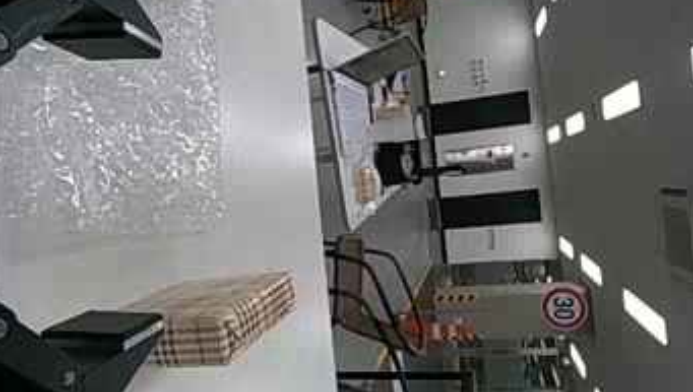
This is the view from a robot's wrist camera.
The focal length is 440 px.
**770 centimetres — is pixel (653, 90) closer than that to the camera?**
yes

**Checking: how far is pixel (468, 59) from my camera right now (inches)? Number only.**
358.5

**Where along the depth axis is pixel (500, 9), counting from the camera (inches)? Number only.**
346.0

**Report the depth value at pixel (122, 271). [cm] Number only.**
32.9

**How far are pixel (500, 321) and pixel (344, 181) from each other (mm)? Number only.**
7505

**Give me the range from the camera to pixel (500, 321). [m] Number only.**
7.836

